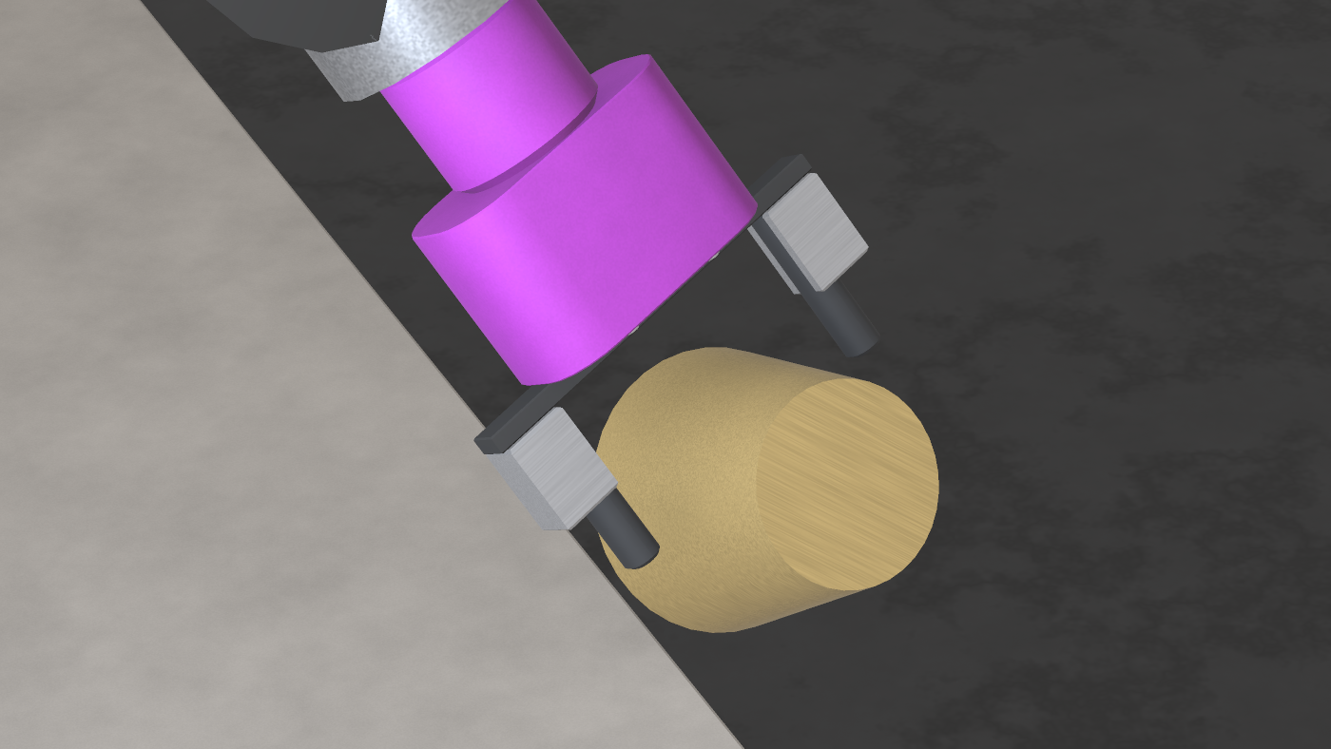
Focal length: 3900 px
camera to the cup at column 765, row 486 distance pls
No need to be exact.
Answer: I'd estimate 1.1 metres.
What depth does the camera see pixel column 566, row 34 at? No need to be exact.
Answer: Around 3.7 metres.
If I'm looking through this camera, how far away is pixel column 657, row 178? No need to be exact.
Answer: About 1.1 metres from the camera.
Work out how far pixel column 721, row 643 is from the camera's viewpoint. No need to be exact.
Answer: The depth is 2.9 metres.
what depth is pixel column 735, row 151 at
No need to be exact.
Answer: It's roughly 3.5 metres from the lens.
Need depth of pixel column 67, row 393 from the camera. No need to be exact.
Answer: Maybe 1.8 metres.
Does pixel column 719, row 549 lie beyond 2.3 metres of the camera?
Answer: no
From where this photo was taken, how far away is pixel column 1306, row 288? No need to be exact.
Answer: About 3.3 metres.
